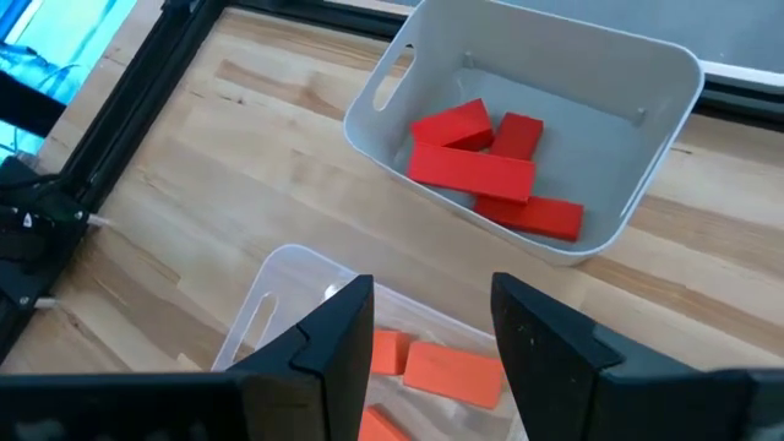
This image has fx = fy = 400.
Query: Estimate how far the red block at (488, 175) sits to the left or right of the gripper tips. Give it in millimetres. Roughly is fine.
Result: 54mm to the right
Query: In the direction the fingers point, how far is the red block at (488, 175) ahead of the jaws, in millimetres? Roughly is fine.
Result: approximately 188mm
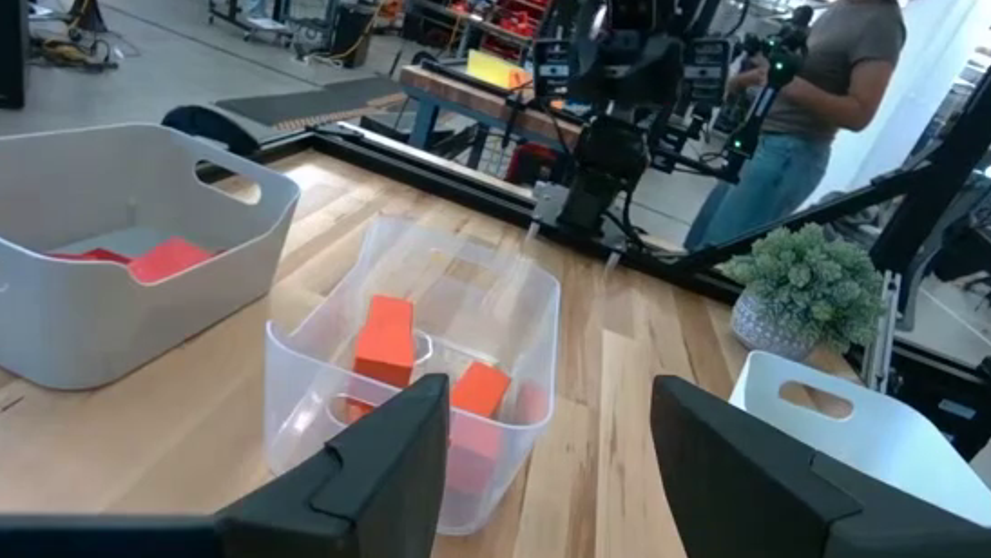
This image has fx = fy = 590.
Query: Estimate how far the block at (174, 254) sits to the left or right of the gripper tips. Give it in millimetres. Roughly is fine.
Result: 222mm to the left
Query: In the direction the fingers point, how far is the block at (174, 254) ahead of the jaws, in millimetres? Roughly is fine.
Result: approximately 260mm
